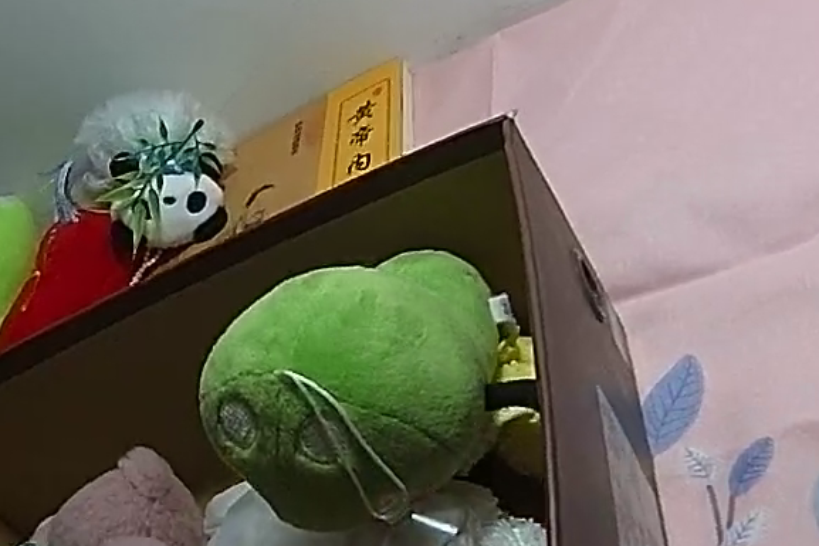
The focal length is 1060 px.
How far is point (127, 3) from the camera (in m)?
0.658
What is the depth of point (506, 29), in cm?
64.2
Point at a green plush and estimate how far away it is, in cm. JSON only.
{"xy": [342, 396], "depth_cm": 27.8}
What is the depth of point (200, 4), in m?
0.655
